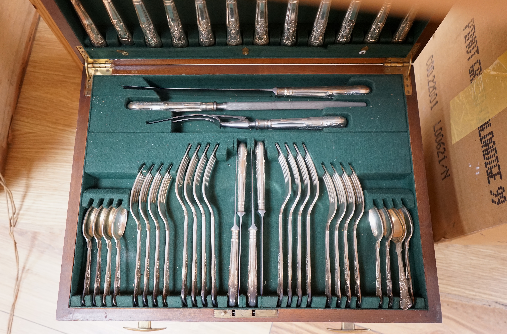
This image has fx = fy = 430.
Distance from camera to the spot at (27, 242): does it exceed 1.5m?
Nope
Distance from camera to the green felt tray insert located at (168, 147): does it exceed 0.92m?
Nope
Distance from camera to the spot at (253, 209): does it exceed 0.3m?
Yep
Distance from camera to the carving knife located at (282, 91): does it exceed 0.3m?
Yep
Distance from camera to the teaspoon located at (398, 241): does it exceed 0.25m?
Yep
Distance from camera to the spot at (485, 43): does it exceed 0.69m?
Nope
